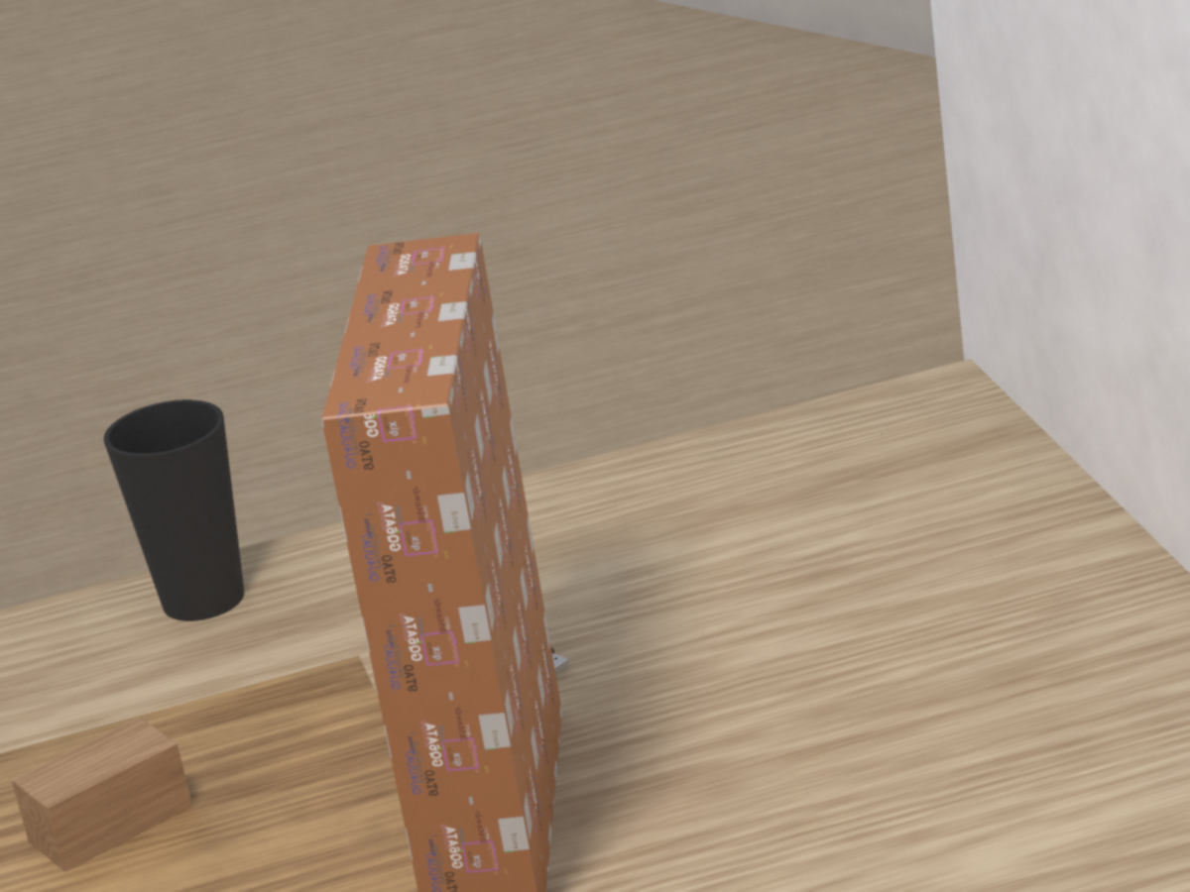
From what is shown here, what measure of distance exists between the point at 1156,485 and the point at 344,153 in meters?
3.03

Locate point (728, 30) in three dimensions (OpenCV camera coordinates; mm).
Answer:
(213, -664, 4745)

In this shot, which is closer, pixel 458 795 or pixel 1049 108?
pixel 458 795

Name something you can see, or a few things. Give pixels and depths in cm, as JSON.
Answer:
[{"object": "cup", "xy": [180, 503], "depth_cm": 163.0}]

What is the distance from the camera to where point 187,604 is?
166.5 cm

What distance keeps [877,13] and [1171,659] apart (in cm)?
316.4

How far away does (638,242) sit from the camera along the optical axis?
403.3 cm

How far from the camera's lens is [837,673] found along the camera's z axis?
1526 mm

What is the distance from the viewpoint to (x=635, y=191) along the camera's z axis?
4195mm

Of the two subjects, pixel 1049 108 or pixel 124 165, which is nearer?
pixel 1049 108

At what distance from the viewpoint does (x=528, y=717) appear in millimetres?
1394

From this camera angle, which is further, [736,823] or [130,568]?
[130,568]

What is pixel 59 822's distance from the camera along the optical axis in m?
1.45

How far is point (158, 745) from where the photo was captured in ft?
4.86

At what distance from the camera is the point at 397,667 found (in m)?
1.31

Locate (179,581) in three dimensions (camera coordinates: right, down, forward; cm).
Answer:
(-23.1, 7.5, 165.7)

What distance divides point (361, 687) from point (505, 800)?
0.850ft

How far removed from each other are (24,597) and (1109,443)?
1.98 meters
